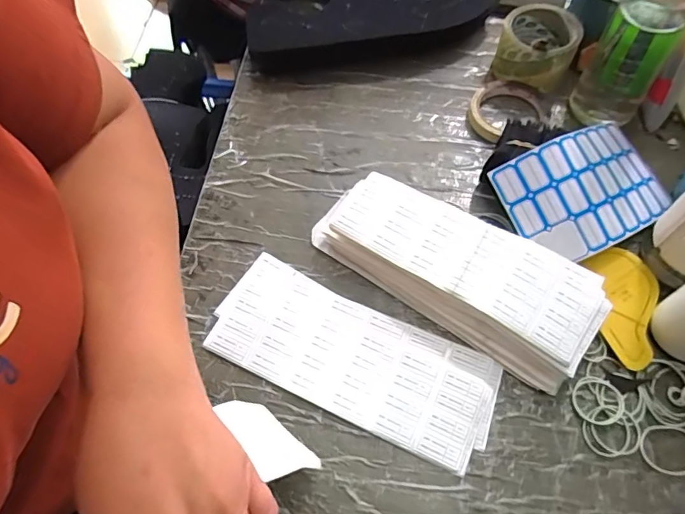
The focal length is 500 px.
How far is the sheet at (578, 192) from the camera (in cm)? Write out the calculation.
Edges: (514, 228), (643, 161)
Actual size ≈ 15.2 cm
Apparent size = sqrt((643 - 514)^2 + (228 - 161)^2) = 145 px
Distance = focal length * actual size / apparent size = 500 * 15.2 / 145 = 52.4 cm
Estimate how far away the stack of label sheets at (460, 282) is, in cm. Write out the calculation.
Edges: (335, 204), (589, 347)
Actual size ≈ 28.9 cm
Apparent size = sqrt((589 - 335)^2 + (347 - 204)^2) = 291 px
Distance = focal length * actual size / apparent size = 500 * 28.9 / 291 = 49.7 cm
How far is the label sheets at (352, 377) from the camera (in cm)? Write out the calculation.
Edges: (218, 306), (488, 433)
Actual size ≈ 28.5 cm
Apparent size = sqrt((488 - 218)^2 + (433 - 306)^2) = 298 px
Distance = focal length * actual size / apparent size = 500 * 28.5 / 298 = 47.8 cm
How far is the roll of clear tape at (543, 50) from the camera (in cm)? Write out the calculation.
Edges: (550, 4), (526, 85)
Actual size ≈ 10.5 cm
Apparent size = sqrt((550 - 526)^2 + (85 - 4)^2) = 84 px
Distance = focal length * actual size / apparent size = 500 * 10.5 / 84 = 62.5 cm
